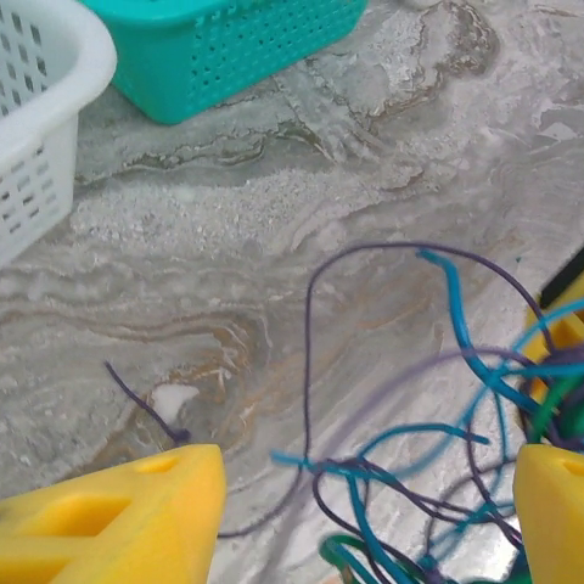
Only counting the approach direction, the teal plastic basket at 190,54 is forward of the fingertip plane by 21.4 cm.
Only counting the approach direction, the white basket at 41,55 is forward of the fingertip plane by 16.4 cm.
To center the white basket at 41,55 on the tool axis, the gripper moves 14.6 cm left and 7.6 cm up.
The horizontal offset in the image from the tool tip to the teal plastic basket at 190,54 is 9.6 cm left.
